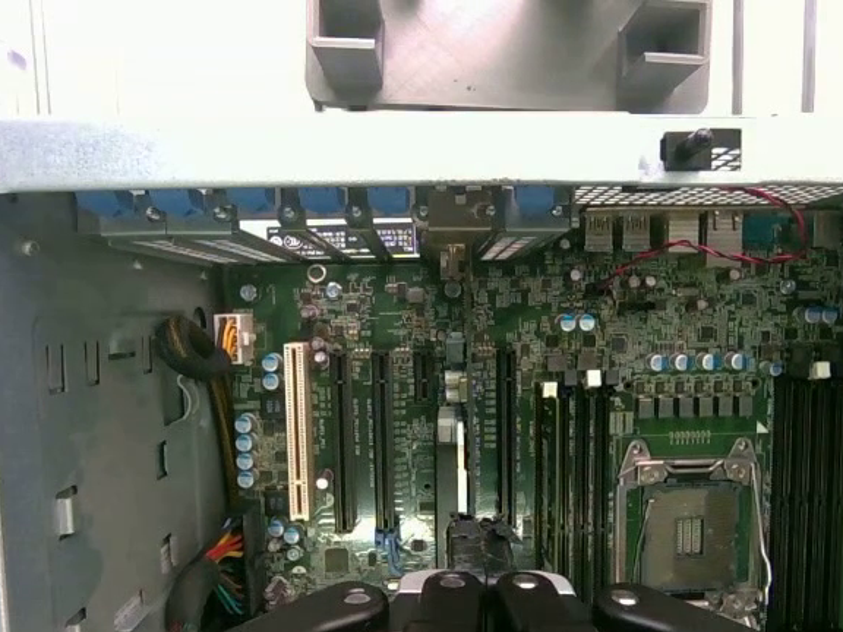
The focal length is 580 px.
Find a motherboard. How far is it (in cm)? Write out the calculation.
Position in the image: (580, 394)
Edges: (233, 390), (791, 425)
Apparent size = √((791 − 233)² + (425 − 390)²) = 559 px
Real size ≈ 28.4 cm
Distance = focal length × real size ÷ apparent size = 580 × 28.4 ÷ 559 = 29.5 cm
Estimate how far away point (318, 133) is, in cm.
13.2
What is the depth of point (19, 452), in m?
0.149
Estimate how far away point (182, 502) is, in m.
0.244
